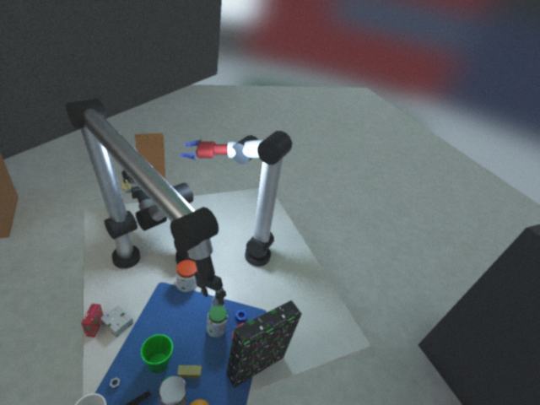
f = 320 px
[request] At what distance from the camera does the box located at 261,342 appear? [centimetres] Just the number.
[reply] 90.4
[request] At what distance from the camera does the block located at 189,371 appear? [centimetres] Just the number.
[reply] 100.6
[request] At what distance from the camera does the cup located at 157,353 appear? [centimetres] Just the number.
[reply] 104.8
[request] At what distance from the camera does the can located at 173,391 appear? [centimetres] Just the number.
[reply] 87.9
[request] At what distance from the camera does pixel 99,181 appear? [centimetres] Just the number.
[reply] 108.7
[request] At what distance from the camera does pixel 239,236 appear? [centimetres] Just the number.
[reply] 152.1
